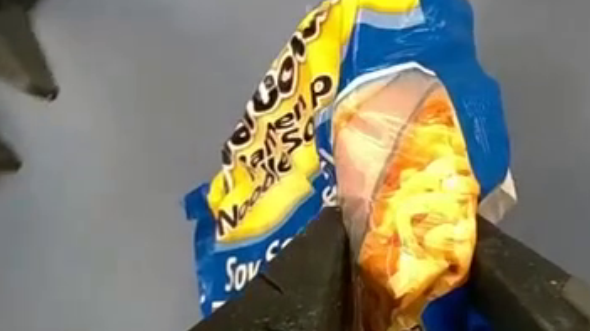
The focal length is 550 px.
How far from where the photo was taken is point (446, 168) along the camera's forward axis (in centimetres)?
9.2

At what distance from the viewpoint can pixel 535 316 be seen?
0.063 m

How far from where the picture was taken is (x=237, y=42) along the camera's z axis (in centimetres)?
30.0

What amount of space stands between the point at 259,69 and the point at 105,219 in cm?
11.7

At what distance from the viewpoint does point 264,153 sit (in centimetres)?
14.6

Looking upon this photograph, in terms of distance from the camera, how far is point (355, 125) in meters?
0.101

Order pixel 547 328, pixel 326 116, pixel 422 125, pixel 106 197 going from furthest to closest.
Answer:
pixel 106 197, pixel 326 116, pixel 422 125, pixel 547 328

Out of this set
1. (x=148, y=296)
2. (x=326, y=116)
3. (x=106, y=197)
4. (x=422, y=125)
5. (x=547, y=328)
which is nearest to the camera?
(x=547, y=328)

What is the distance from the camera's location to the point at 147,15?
36.6cm

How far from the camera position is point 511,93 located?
0.644ft

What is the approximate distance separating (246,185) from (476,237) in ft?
0.246

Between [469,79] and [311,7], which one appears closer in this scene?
[469,79]

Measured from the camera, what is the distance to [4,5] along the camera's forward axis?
194 millimetres

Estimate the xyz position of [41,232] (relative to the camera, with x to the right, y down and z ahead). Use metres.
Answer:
(-0.147, 0.039, 0.338)

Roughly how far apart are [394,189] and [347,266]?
0.60 inches

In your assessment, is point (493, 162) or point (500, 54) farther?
point (500, 54)

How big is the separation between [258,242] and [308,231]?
0.044m

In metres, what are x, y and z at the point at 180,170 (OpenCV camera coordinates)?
(-0.057, 0.002, 0.286)

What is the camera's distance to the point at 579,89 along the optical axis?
18.2 centimetres

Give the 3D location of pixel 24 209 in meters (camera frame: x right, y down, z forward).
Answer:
(-0.166, 0.027, 0.359)

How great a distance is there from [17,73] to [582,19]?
190 millimetres

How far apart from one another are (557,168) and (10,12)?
19.2 centimetres
